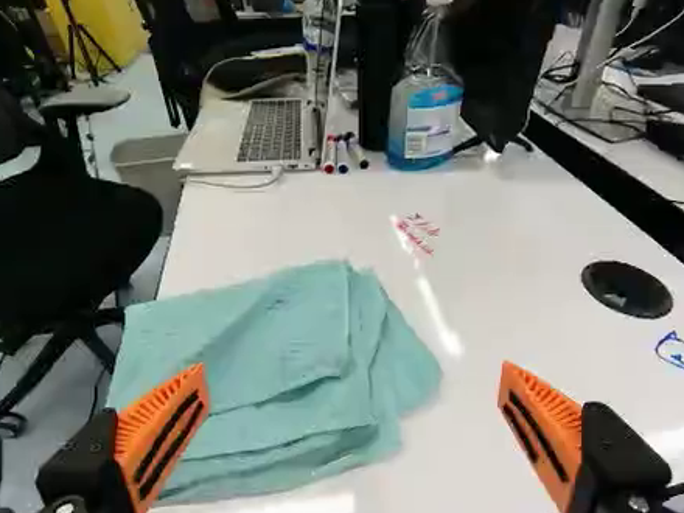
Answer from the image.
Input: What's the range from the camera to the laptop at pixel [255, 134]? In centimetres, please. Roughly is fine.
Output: about 70 centimetres
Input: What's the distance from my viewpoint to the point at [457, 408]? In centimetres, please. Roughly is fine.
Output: about 29 centimetres
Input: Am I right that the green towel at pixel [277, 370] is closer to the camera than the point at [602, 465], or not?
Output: no
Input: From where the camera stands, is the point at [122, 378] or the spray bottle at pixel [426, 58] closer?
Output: the point at [122, 378]
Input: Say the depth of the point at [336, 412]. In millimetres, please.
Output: about 268 millimetres
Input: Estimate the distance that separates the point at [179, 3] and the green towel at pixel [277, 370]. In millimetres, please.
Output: about 1310 millimetres
